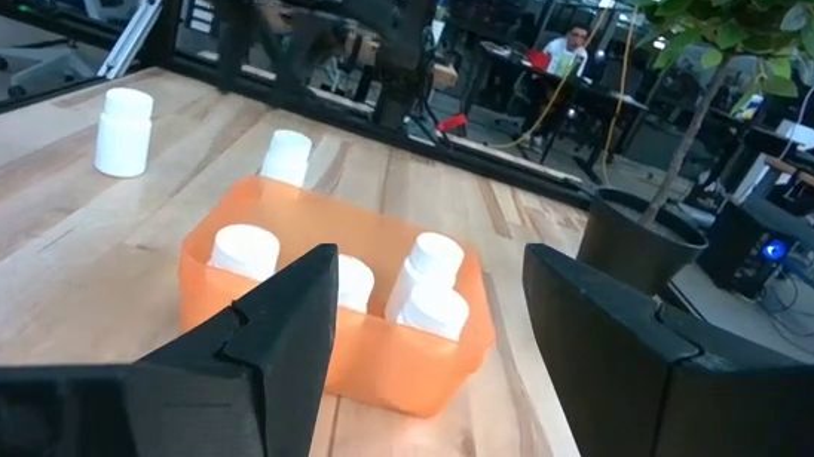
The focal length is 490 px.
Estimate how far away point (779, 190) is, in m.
3.482
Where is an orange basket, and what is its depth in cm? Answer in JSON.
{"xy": [401, 368], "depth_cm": 27.8}
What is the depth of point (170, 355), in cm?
6.2
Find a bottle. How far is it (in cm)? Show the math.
Location: (124, 137)
Endpoints: (118, 177), (129, 90)
Size in the image = sqrt((129 - 118)^2 + (177 - 90)^2) = 88 px
True size: about 7.6 cm
Distance from the camera = focal length * true size / size in the image = 490 * 7.6 / 88 = 42.3 cm
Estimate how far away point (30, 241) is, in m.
0.318
